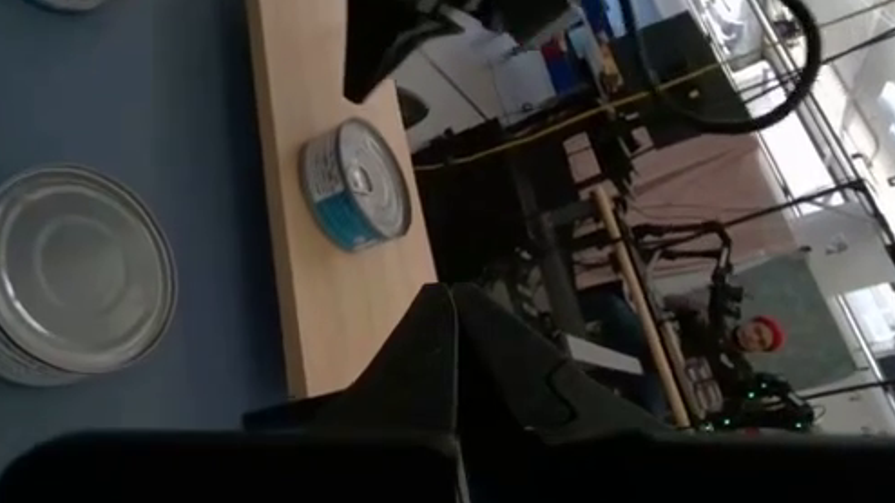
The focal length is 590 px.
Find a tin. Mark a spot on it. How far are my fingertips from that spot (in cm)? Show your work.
Where the fingertips would meet: at (445, 306), depth: about 10.9 cm
Tin: at (53, 274), depth: about 21.9 cm
Ahead = object depth - fingertip depth = 21.9 - 10.9 = 11.0 cm
Right of the fingertips: about -13.6 cm
Down from the fingertips: about 0.7 cm
Straight-line distance = sqrt(ahead^2 + right^2 + down^2) = sqrt(11.0^2 + (-13.6)^2 + 0.7^2) = 17.5 cm
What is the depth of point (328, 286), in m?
0.35
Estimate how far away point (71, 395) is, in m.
0.24
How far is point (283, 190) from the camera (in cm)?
34.6
